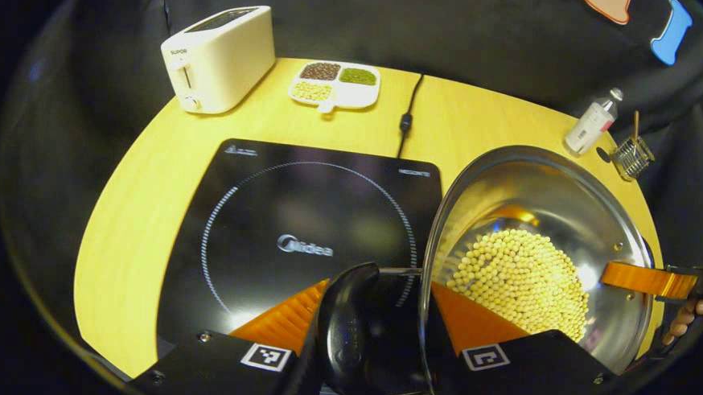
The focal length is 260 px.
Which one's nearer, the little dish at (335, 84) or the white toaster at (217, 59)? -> The white toaster
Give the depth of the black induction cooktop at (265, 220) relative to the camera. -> 0.232 meters
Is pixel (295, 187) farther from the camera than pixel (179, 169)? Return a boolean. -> False
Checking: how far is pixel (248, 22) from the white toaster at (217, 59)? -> 0.102 meters
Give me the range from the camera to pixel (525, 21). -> 0.276 meters
